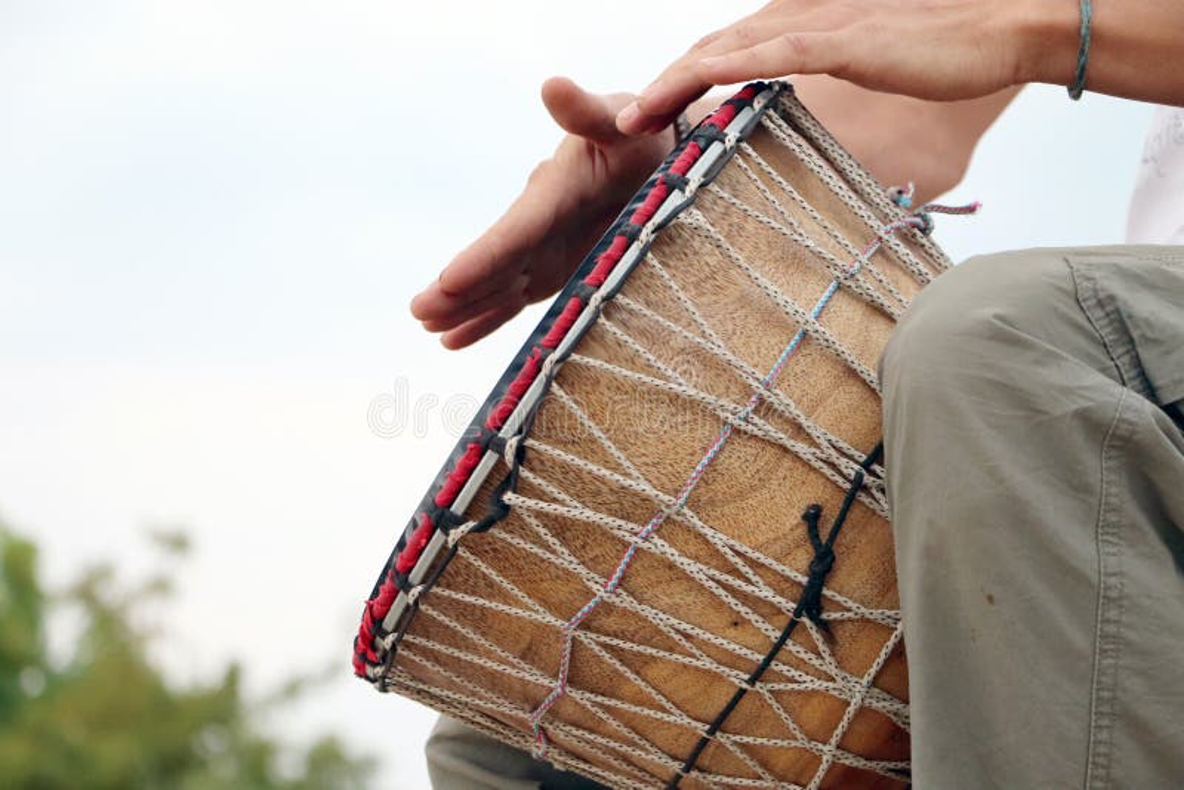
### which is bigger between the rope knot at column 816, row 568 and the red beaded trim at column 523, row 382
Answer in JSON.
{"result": "red beaded trim"}

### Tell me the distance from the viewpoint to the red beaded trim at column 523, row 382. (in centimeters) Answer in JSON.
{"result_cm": 75.5}

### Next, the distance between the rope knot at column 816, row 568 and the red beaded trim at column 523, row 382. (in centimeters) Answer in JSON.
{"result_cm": 15.3}

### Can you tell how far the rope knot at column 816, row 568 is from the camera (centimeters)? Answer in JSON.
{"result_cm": 75.4}

